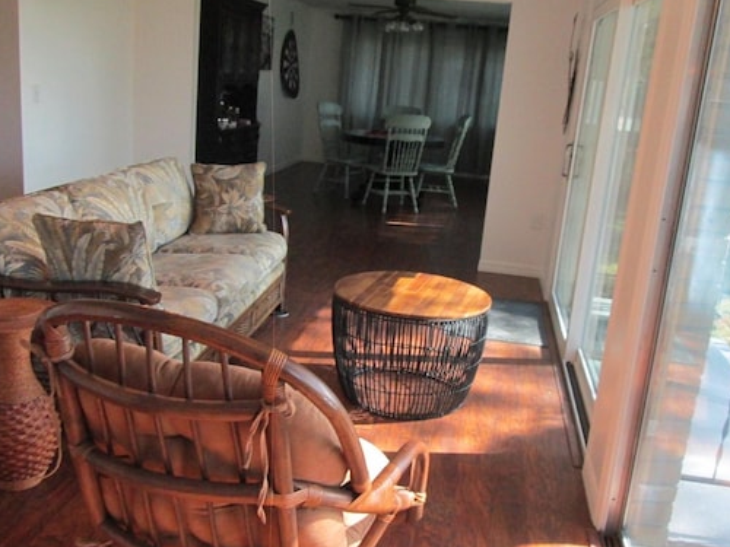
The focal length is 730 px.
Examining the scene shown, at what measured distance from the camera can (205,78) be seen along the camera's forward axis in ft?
21.2

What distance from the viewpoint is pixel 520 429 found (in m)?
3.03

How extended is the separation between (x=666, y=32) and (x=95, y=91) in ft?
13.3

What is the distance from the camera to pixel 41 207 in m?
2.82

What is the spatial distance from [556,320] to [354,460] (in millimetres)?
3286

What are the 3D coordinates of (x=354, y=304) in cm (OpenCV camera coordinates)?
(-4, 13, 298)

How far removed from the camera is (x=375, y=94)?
10.2 metres

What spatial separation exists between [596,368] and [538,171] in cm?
228

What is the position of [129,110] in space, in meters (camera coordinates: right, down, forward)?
(-1.78, -1.24, 5.57)

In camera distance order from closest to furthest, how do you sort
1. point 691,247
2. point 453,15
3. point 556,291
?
point 691,247, point 556,291, point 453,15

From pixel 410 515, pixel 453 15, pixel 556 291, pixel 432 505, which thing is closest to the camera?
pixel 410 515

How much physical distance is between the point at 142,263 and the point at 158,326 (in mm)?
1433

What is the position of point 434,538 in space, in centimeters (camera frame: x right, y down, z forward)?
(22, 82, 226)

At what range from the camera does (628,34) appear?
3.40m

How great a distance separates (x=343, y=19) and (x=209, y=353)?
8025 millimetres

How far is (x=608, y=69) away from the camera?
3.63 metres

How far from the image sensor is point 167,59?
548 cm

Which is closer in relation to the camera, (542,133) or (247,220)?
(247,220)

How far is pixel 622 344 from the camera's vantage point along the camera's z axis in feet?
7.35

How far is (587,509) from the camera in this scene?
8.10ft

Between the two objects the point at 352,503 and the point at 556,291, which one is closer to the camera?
the point at 352,503

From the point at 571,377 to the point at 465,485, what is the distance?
1246 millimetres

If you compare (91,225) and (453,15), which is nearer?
(91,225)
